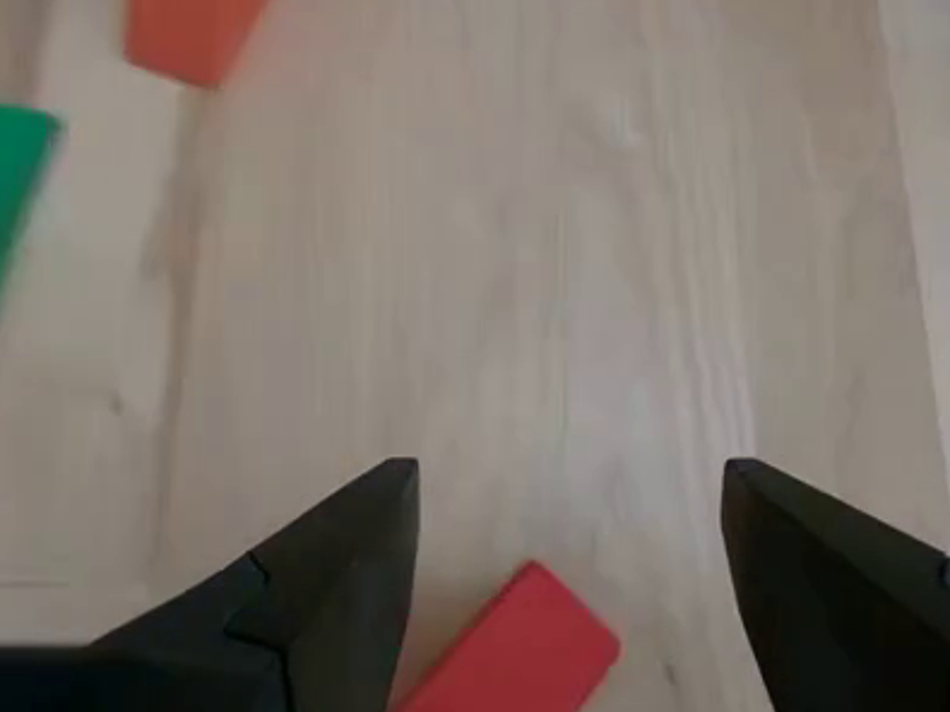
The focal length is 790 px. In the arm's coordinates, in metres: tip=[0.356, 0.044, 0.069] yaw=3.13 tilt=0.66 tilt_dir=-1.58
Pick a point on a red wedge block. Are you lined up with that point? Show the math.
Red wedge block: pixel (499, 674)
Where the gripper would land if it went straight down: (545, 529)
Gap right in the picture: about -0.011 m
Gap up in the picture: about -0.031 m
Picture right, in the arm's axes = (cos(yaw), sin(yaw)) = (cos(3.13), sin(3.13)) = (-1.000, 0.012)
Picture up, in the arm's axes = (-sin(yaw), cos(yaw)) = (-0.012, -1.000)
Move = gap right * picture right + gap up * picture up = -0.011 * (-1.000, 0.012) + (-0.031) * (-0.012, -1.000) = (0.011, 0.031) m
New position = tip + move = (0.356, 0.044) + (0.011, 0.031) = (0.367, 0.075) m
Distance to move = sqrt(0.011^2 + 0.031^2) = 0.033 m
Lined up (within 0.02 m)? 0.033 >= 0.02, so no
